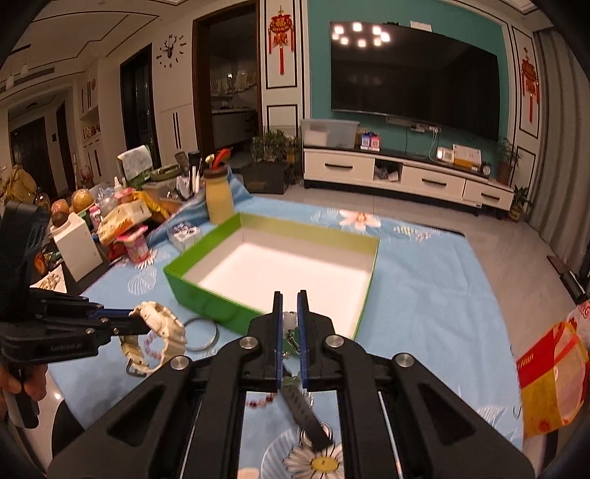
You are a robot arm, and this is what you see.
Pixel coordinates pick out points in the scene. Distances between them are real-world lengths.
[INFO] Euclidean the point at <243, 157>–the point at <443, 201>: 276.7 centimetres
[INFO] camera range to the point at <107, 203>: 51.7 centimetres
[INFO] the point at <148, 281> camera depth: 37.3 centimetres
